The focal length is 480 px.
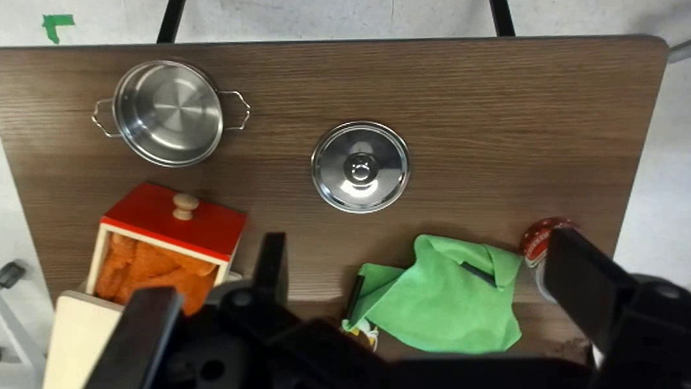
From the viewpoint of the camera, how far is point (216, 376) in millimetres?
112

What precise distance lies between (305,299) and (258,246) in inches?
3.50

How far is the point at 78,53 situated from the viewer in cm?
46.6

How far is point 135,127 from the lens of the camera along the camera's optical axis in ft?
1.53

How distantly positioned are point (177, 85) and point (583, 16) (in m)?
1.05

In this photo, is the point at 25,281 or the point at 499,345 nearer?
the point at 499,345

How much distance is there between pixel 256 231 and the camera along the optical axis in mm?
535

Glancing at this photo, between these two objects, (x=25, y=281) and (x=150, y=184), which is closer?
(x=150, y=184)

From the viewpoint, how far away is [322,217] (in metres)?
0.53

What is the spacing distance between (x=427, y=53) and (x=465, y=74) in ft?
0.14

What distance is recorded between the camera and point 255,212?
0.53 meters

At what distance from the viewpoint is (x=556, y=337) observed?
58.8cm

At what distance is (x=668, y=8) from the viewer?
1138 millimetres

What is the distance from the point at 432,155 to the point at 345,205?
0.346 feet

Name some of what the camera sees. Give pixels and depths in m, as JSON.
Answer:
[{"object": "steel pot", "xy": [169, 114], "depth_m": 0.475}, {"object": "pot lid", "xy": [361, 168], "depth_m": 0.494}, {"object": "cloth", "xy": [449, 307], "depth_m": 0.540}]

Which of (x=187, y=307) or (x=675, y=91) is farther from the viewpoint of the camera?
(x=675, y=91)

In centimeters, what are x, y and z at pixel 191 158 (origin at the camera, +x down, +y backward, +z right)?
(-3.7, -48.1, -15.5)

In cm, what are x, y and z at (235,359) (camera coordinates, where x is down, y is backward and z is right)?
(3.9, -11.1, -2.6)
